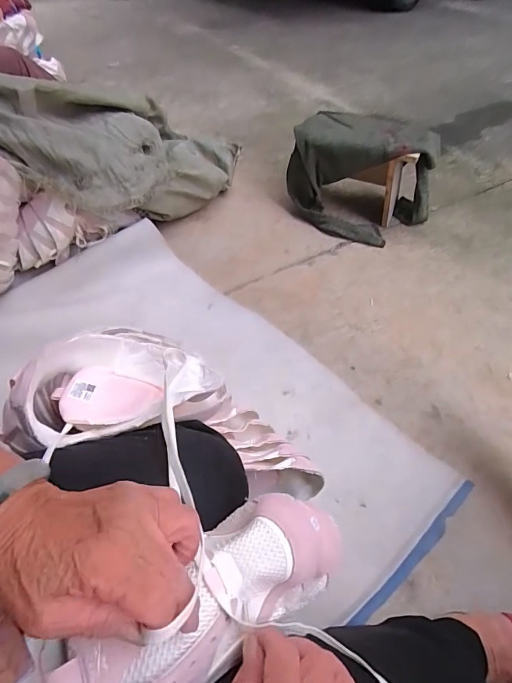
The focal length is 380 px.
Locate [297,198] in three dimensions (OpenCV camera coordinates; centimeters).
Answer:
(12.9, -44.0, 117.9)

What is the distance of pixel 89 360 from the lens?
460 millimetres

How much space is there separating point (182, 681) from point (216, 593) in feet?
0.16

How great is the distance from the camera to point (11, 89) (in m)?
0.86

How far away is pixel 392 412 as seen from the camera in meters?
0.78

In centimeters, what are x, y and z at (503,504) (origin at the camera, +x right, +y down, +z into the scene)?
(43.1, 28.3, 66.6)

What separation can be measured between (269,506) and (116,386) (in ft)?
0.79

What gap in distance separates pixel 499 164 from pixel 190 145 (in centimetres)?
111.7

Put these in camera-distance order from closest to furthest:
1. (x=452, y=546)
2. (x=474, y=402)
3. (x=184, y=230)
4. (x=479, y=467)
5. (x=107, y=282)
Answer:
1. (x=452, y=546)
2. (x=479, y=467)
3. (x=474, y=402)
4. (x=107, y=282)
5. (x=184, y=230)

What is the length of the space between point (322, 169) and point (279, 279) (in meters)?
0.36

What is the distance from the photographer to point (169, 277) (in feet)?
3.33

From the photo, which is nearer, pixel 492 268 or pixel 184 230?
pixel 492 268

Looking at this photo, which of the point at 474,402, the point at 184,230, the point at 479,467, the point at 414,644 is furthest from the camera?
the point at 184,230

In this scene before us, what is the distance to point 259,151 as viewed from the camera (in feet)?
4.97

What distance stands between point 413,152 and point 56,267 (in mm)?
975

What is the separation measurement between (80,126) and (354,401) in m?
1.01

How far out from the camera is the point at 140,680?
0.23 m

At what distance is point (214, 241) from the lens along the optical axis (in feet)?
3.71

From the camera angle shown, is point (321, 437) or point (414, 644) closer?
point (414, 644)

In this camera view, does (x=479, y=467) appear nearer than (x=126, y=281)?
Yes

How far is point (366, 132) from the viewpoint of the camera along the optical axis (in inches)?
42.24

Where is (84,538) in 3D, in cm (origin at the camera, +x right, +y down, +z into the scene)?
(-9.1, 10.4, 20.2)

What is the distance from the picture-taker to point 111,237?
3.428ft
